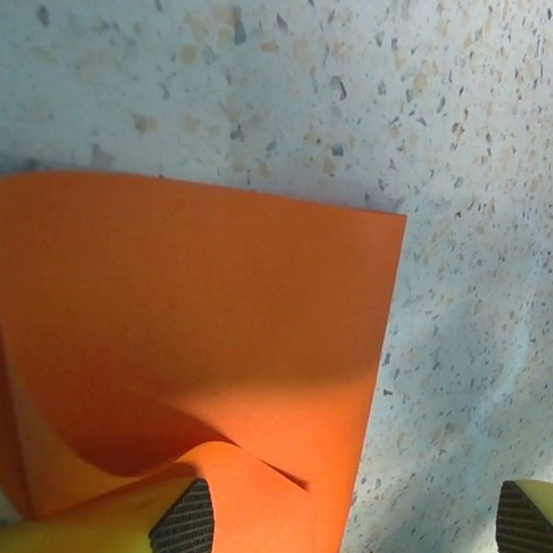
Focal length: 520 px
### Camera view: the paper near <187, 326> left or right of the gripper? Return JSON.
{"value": "left"}

